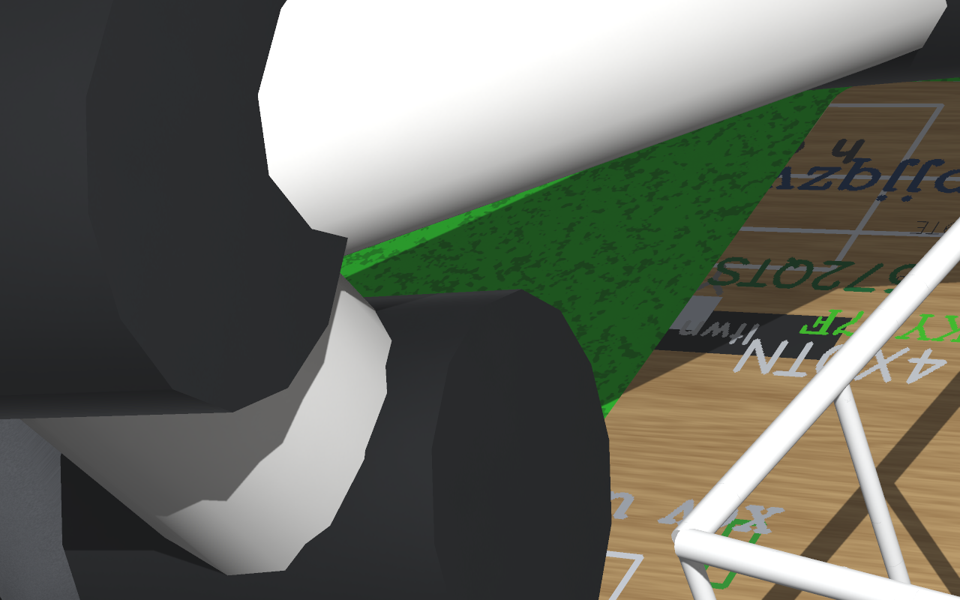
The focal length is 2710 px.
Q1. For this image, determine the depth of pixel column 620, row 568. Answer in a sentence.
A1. From where the picture was taken, pixel column 620, row 568 is about 91.8 cm away.

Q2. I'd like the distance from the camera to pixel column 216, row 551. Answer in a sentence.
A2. The z-distance from the camera to pixel column 216, row 551 is 67.8 cm.

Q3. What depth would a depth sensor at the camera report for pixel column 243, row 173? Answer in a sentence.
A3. Judging by eye, pixel column 243, row 173 is 59.0 cm from the camera.

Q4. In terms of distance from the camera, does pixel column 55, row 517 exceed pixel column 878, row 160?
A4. No.

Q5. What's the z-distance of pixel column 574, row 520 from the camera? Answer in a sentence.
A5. The camera depth at pixel column 574, row 520 is 72.7 cm.

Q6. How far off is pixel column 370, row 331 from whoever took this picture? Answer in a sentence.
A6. The camera is separated from pixel column 370, row 331 by 67.5 cm.

